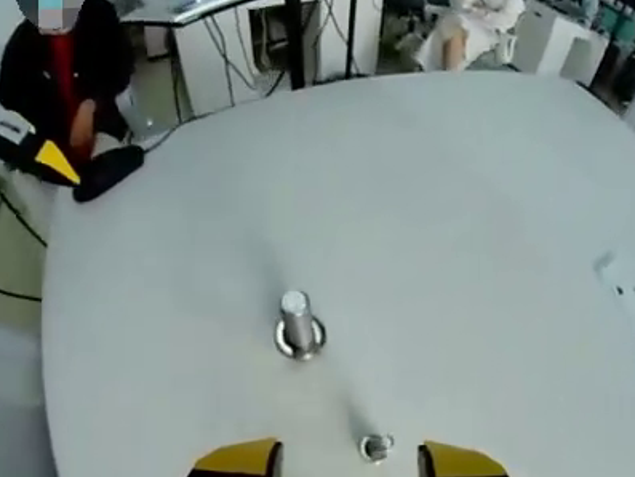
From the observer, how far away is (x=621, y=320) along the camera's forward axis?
0.24m

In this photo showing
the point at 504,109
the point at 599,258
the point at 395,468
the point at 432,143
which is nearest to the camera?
the point at 395,468

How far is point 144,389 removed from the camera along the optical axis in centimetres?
22.4

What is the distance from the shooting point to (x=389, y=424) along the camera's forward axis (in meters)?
0.20

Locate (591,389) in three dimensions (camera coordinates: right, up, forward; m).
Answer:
(0.241, -0.121, 0.204)

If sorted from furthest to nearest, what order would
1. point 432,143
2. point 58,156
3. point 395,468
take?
point 432,143, point 58,156, point 395,468

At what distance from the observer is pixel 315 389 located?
224mm

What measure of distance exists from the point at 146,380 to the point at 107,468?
83 millimetres

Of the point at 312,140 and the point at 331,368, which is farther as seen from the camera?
the point at 312,140

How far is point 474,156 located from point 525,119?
0.660 feet

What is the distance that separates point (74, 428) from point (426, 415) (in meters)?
0.29

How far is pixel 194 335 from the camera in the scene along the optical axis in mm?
253

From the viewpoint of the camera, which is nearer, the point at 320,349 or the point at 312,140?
the point at 320,349

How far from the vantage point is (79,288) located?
0.29 meters

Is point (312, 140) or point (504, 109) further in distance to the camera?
point (504, 109)

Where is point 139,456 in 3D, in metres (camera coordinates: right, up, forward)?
(-0.137, -0.155, 0.189)

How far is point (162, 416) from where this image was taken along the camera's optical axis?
0.21m

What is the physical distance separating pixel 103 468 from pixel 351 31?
202.0 centimetres

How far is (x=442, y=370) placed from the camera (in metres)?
0.23

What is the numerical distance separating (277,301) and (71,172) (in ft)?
0.68

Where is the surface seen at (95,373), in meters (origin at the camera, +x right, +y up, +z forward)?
(-0.196, -0.106, 0.231)

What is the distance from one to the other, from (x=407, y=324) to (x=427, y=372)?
42 mm

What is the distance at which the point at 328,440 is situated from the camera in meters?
0.20
